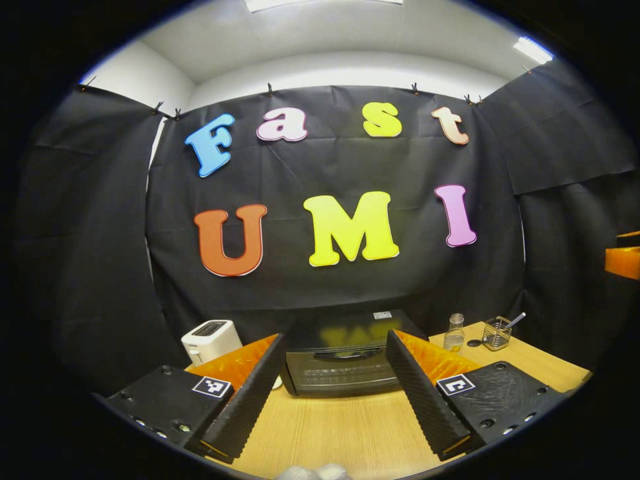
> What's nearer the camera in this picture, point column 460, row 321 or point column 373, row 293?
Point column 460, row 321
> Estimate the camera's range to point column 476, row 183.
0.746 meters
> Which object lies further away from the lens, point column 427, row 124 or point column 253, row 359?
Point column 427, row 124
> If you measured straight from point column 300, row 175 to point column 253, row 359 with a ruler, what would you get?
0.795 meters
